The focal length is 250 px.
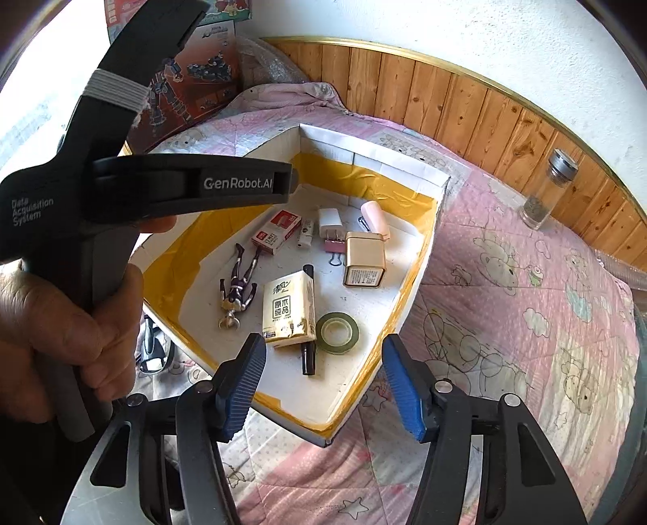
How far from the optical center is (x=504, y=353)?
0.838 feet

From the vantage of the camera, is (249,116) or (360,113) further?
(360,113)

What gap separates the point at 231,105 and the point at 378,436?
864mm

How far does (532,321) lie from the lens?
0.916 feet

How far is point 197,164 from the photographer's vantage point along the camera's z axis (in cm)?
6.3

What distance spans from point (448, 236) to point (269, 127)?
49.4 cm

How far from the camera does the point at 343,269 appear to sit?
0.320m

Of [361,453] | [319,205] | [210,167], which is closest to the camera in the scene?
[210,167]

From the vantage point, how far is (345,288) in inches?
12.01

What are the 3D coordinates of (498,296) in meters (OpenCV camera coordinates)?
(0.261, 0.034, 0.303)

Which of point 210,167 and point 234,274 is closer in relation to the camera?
point 210,167

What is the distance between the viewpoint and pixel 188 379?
232mm

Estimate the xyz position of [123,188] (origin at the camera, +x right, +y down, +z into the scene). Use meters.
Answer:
(-0.052, -0.022, 0.047)

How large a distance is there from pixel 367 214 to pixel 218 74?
703mm

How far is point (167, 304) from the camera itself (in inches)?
9.56

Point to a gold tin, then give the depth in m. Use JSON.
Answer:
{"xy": [364, 263], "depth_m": 0.271}

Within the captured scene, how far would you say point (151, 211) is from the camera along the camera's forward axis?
56mm

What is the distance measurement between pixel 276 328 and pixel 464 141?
60.6 cm

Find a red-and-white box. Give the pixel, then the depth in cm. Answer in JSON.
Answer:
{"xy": [277, 233], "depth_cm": 33.1}
